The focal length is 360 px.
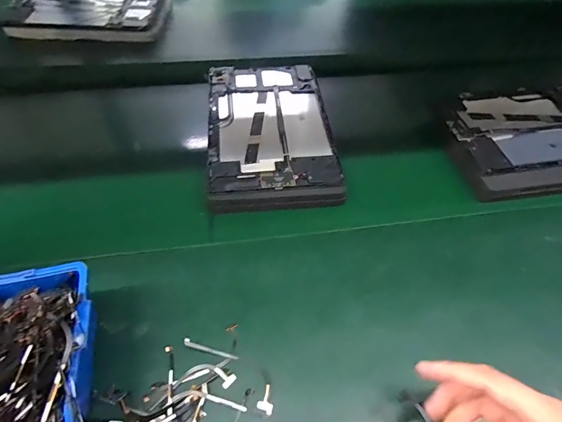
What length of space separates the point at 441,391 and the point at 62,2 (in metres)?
0.821

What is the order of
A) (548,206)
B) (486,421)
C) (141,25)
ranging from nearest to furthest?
1. (486,421)
2. (548,206)
3. (141,25)

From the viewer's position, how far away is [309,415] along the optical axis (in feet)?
0.943

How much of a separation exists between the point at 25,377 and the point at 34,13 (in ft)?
2.141

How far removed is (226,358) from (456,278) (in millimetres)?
241

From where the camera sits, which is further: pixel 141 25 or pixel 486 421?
pixel 141 25

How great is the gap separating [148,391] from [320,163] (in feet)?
0.913

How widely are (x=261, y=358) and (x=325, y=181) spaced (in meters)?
0.197

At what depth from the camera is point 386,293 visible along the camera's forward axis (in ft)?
1.141

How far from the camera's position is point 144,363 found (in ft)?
0.983

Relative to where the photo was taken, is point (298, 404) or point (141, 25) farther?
point (141, 25)

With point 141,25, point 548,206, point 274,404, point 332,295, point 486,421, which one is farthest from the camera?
point 141,25

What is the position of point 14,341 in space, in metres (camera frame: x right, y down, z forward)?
(-0.175, 0.086, 0.240)

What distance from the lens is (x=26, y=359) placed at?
0.754 feet

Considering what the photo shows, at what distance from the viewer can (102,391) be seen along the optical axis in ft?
0.931

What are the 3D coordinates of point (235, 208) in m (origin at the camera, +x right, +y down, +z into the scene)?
(-0.050, -0.003, 0.392)

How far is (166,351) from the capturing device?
30.5 cm

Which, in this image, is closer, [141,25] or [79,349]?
[79,349]

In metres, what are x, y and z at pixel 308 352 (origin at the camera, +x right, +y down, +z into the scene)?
(0.025, 0.125, 0.314)

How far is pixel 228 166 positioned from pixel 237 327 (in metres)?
0.182

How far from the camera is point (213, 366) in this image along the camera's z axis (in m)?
0.296

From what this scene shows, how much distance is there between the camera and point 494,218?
1.290 ft

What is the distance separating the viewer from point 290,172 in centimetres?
40.5
